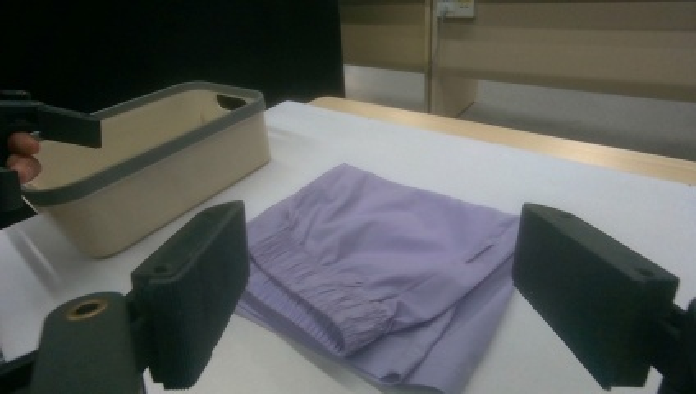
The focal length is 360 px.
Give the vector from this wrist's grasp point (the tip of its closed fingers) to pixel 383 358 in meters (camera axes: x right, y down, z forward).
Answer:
(0.015, 0.100, 0.123)

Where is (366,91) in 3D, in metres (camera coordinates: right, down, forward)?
(0.145, -0.790, 2.664)

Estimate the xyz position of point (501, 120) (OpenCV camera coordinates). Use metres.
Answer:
(0.888, -0.440, 2.051)

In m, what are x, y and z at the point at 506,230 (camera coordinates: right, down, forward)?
(0.135, 0.029, 0.302)

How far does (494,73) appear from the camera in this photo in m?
1.58

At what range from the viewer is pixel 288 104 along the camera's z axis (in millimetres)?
677

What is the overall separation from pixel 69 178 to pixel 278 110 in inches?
13.04

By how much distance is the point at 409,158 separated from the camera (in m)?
0.46

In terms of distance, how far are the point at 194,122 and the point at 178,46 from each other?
2.273ft

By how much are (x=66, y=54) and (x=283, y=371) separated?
3.578 feet

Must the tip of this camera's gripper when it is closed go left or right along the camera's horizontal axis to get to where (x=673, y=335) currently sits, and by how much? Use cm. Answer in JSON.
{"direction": "right", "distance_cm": 4.6}

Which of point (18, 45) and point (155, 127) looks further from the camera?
point (18, 45)

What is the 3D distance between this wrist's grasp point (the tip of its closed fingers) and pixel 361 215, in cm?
23.0

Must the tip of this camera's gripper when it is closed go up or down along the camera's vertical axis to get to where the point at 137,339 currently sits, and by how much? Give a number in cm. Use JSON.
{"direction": "down", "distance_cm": 1.7}

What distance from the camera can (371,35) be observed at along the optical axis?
6.031 ft

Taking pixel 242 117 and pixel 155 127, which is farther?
pixel 155 127

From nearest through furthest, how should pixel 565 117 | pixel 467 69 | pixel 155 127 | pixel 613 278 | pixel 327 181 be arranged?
1. pixel 613 278
2. pixel 327 181
3. pixel 155 127
4. pixel 467 69
5. pixel 565 117

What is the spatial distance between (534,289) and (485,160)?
380 mm

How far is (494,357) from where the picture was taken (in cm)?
23.2

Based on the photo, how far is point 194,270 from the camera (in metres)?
0.07

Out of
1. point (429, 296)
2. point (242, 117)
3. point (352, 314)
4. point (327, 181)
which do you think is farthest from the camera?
point (242, 117)

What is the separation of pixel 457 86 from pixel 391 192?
1.87 m

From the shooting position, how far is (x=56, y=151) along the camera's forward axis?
44.3 cm

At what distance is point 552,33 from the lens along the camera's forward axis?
1364 mm

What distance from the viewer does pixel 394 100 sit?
96.33 inches

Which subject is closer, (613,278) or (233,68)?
(613,278)

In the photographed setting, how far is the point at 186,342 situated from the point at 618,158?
0.54 metres
